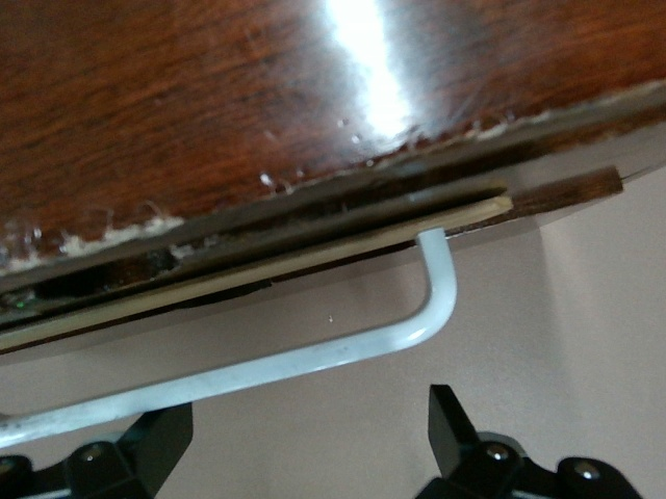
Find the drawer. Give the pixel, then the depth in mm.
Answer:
(260, 272), 115 mm

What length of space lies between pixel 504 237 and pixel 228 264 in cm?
21.3

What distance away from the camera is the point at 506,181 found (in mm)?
95

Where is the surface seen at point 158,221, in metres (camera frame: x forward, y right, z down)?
(0.065, -0.029, -0.005)

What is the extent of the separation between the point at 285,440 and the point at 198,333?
0.095 m

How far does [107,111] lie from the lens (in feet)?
0.219

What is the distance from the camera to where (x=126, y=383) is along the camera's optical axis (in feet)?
0.933

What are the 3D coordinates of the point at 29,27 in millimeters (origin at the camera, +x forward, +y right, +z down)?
(69, -53, -39)

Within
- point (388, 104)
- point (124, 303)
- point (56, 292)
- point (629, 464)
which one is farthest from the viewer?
point (629, 464)

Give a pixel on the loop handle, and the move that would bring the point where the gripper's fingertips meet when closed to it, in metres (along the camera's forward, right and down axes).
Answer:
[311, 358], offset (-0.046, 0.003, -0.032)

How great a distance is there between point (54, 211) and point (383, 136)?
5.5 centimetres

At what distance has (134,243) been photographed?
6.8 centimetres

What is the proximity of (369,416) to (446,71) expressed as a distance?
0.798ft

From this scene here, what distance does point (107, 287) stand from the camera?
9.3 cm

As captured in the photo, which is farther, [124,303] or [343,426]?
[343,426]

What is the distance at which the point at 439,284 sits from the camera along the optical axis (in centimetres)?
11.6

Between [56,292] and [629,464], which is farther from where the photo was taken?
[629,464]

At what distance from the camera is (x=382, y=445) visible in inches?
10.29

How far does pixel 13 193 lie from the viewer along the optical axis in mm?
67
